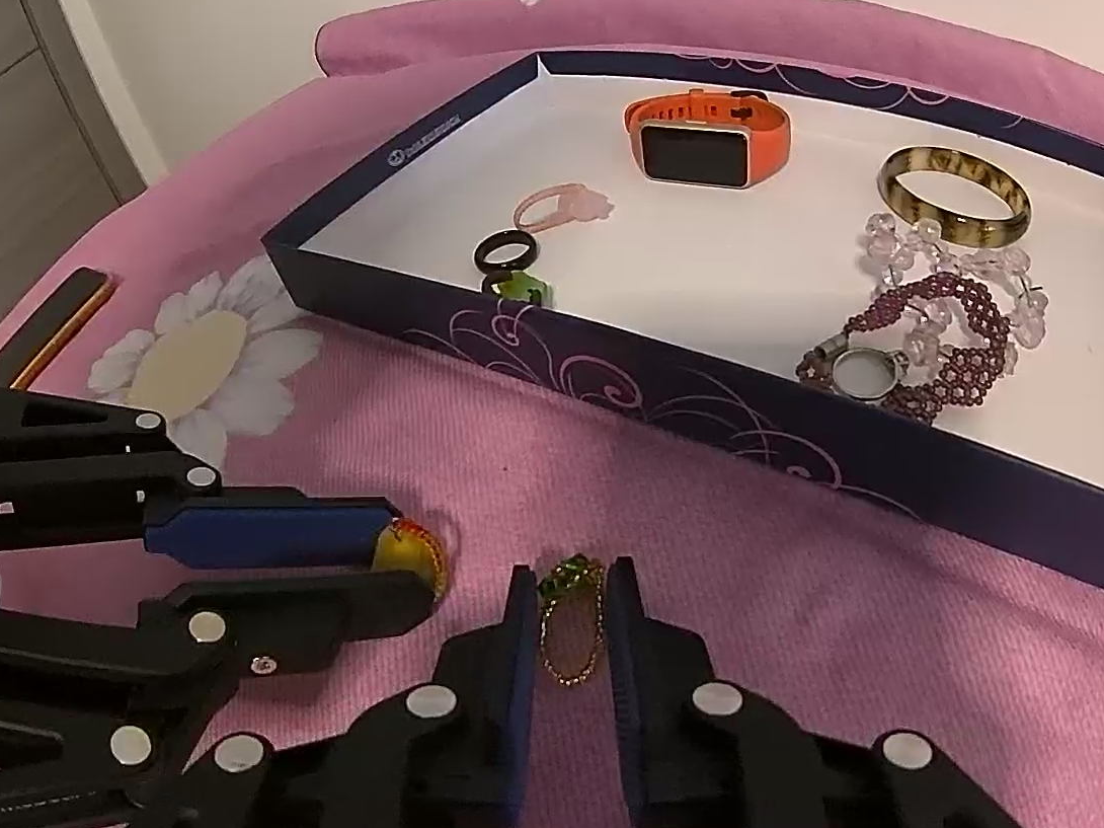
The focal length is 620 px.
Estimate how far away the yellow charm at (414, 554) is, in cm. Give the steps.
Physical span: about 1.8 cm
Endpoints: (377, 538), (448, 569)
Apparent span = sqrt((448 - 377)^2 + (569 - 538)^2) = 77 px
Depth = focal length * physical span / apparent span = 620 * 1.8 / 77 = 14.5 cm
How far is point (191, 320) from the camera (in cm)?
23.3
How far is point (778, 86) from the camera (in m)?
0.23
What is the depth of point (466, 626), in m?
0.13
